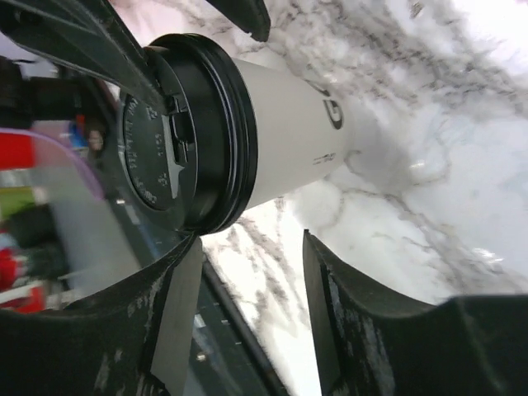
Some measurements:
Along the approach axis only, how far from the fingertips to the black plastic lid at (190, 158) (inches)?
0.4
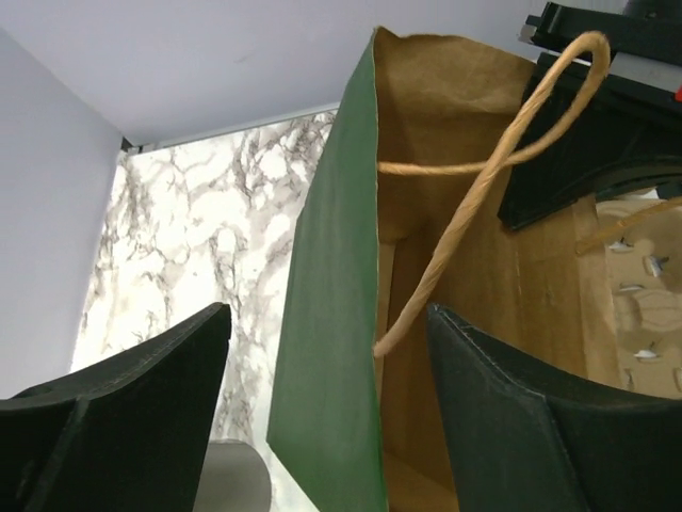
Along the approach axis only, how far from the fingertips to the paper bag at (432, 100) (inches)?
4.7
